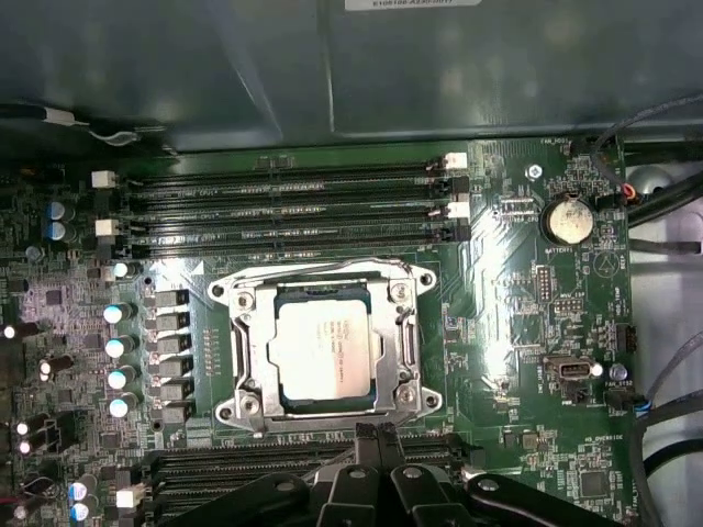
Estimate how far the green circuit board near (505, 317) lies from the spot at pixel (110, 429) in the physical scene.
~18.8 centimetres

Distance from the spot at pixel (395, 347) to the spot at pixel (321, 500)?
~9.6 centimetres

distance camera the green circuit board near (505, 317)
~20.0 centimetres

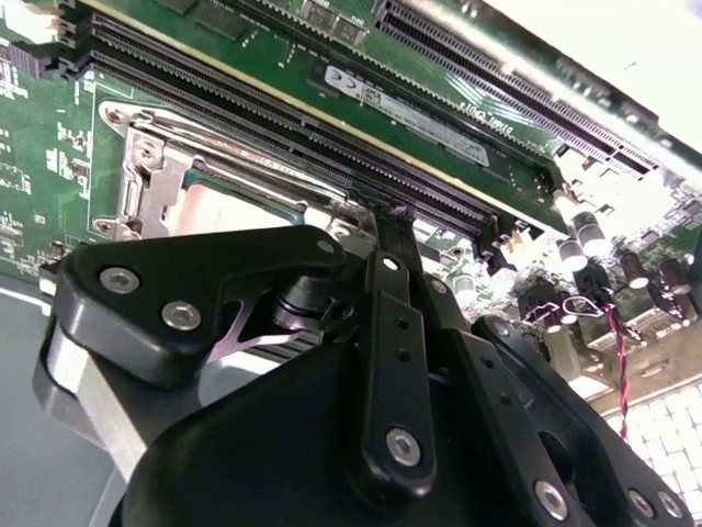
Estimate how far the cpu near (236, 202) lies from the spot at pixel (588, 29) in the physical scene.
~12.2 centimetres

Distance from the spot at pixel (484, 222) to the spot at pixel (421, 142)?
~5.7 centimetres

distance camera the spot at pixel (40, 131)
~14.3 centimetres

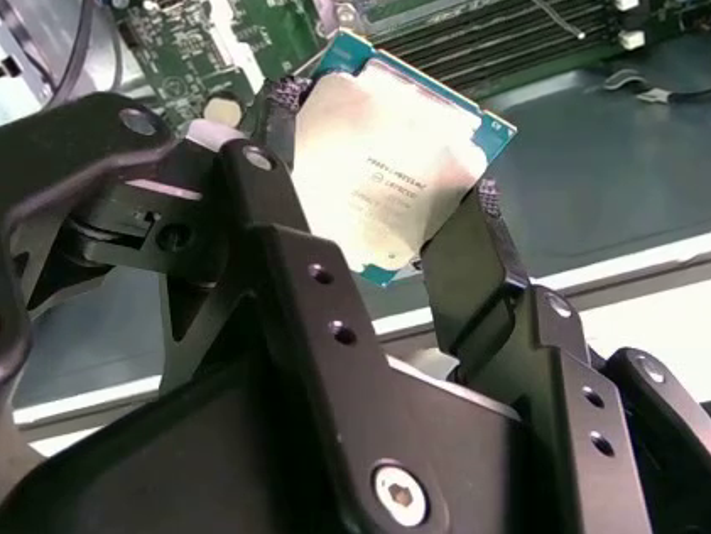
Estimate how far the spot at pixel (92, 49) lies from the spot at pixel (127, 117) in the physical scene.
~27.2 centimetres

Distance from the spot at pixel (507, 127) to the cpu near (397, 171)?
~2.6 centimetres

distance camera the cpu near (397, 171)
~14.8 centimetres

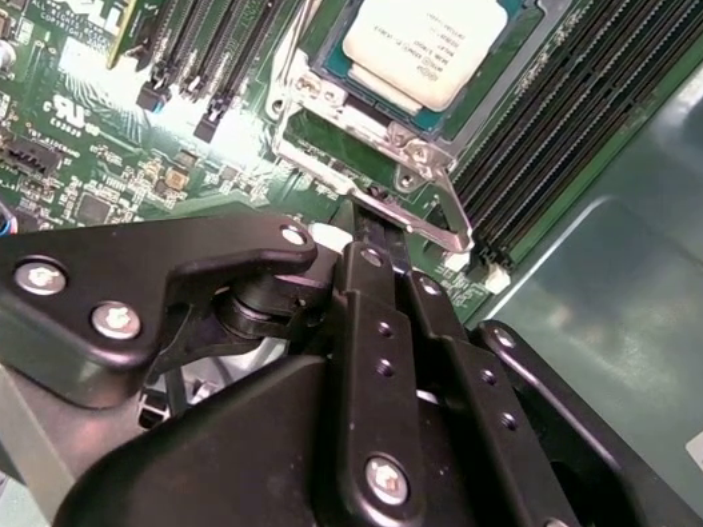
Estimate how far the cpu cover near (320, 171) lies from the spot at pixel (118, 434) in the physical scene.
~14.5 centimetres

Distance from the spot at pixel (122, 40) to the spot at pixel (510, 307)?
~17.4 centimetres

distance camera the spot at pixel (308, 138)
~19.4 centimetres

